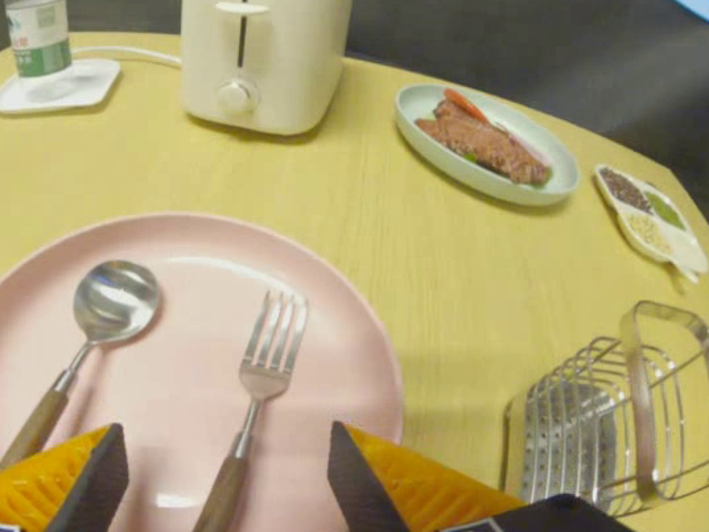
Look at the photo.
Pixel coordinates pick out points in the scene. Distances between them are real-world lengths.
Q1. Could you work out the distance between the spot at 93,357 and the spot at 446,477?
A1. 16.7 cm

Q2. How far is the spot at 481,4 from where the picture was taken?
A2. 54.7 cm

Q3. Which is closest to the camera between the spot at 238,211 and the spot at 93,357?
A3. the spot at 93,357

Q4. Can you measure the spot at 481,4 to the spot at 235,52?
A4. 49.5 cm

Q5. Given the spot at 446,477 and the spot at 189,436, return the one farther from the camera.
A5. the spot at 189,436

